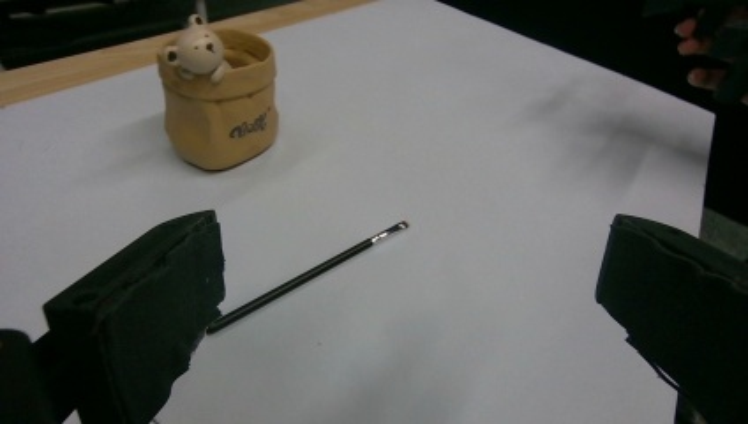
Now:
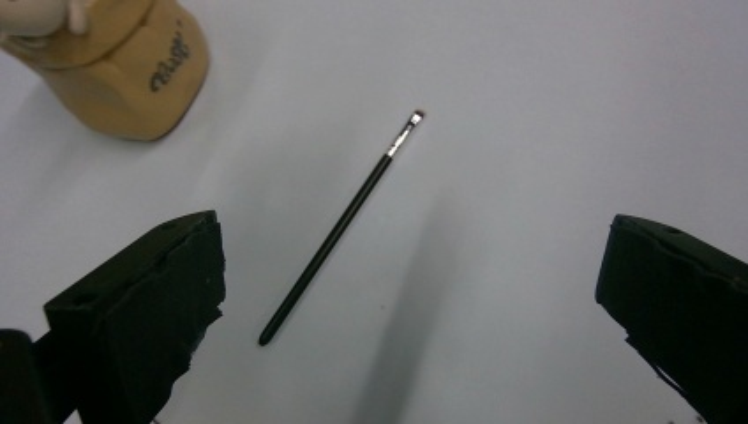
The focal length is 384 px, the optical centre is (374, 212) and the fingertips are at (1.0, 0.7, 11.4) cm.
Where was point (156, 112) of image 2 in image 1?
[222, 151]
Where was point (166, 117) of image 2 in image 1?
[226, 159]
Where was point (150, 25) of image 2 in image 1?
[252, 99]
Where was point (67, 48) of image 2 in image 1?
[201, 86]
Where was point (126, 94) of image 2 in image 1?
[213, 129]
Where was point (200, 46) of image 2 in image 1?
[273, 129]
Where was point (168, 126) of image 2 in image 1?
[223, 166]
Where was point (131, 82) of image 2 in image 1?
[221, 123]
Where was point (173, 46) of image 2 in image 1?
[258, 118]
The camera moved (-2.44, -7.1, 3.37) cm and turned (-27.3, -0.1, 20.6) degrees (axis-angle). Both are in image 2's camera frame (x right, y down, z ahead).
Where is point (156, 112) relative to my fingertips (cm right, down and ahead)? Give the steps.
Match in image 1: (222, 151)
Lens distortion: small
Without the rotation = (222, 151) rotated by (27.3, 0.1, -20.6) degrees = (146, 11)
Disparity in y = 11 - 112 = -101 px
Pixels from centre = 11 - 212 = -201 px
Depth = (focal length * move down - pixels from centre * move ahead) / disparity = (384 * (-7.1) - (-201) * 3.37) / (-101) = (-2726.4 - (-677.37)) / (-101) = -2049.03 / (-101) = 20.3 cm
Right of the camera = (x - centre x) * depth / focal length = (156 - 374) * 20.3 / 384 = -11.5 cm
Down from the camera = (y - centre y) * depth / focal length = (112 - 212) * 20.3 / 384 = -5.3 cm
From the fingertips = (right, down, depth) - fingertips = (-11.5, -5.3, 20.3) - (1.0, 0.7, 11.4) = (-12.5, -6.0, 8.9) cm
Between the fingers? no
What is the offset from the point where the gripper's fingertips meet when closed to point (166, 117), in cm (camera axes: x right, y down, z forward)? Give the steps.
Match in image 1: (226, 159)
Lens distortion: small
Without the rotation = (226, 159) rotated by (27.3, 0.1, -20.6) degrees = (156, 19)
Disparity in y = 19 - 117 = -98 px
Pixels from centre = 19 - 212 = -193 px
Depth = (focal length * move down - pixels from centre * move ahead) / disparity = (384 * (-7.1) - (-193) * 3.37) / (-98) = (-2726.4 - (-650.41)) / (-98) = -2075.99 / (-98) = 21.2 cm
Right of the camera = (x - centre x) * depth / focal length = (166 - 374) * 21.2 / 384 = -11.5 cm
Down from the camera = (y - centre y) * depth / focal length = (117 - 212) * 21.2 / 384 = -5.2 cm
From the fingertips = (right, down, depth) - fingertips = (-11.5, -5.2, 21.2) - (1.0, 0.7, 11.4) = (-12.5, -5.9, 9.8) cm
Between the fingers? no
